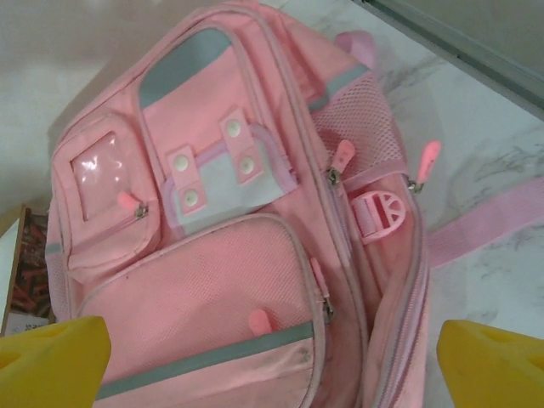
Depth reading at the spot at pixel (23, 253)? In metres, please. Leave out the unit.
0.401
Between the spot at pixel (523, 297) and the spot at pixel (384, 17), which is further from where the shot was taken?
spot at pixel (384, 17)
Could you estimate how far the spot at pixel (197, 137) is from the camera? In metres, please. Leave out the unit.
0.287
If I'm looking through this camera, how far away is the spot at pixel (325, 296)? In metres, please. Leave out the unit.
0.213
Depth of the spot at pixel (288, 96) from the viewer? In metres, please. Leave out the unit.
0.256
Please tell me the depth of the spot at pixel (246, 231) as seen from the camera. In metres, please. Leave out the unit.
0.247
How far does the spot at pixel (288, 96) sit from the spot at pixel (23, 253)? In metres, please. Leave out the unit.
0.374
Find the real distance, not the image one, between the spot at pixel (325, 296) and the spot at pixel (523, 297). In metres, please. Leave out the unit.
0.122
